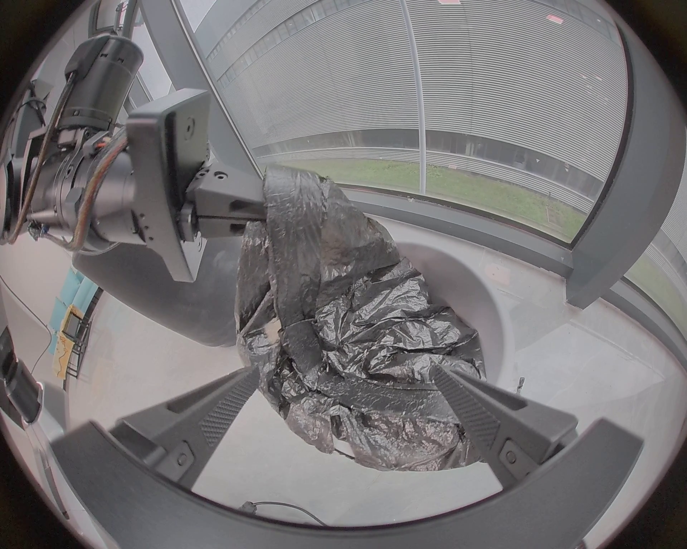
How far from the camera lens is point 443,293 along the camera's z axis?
22.2cm

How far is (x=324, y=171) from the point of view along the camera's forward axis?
26.67 inches

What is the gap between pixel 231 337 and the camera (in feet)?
1.420

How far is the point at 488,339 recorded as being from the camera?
6.08 inches

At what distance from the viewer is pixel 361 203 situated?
61.1 centimetres

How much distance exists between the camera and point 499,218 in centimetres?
40.9
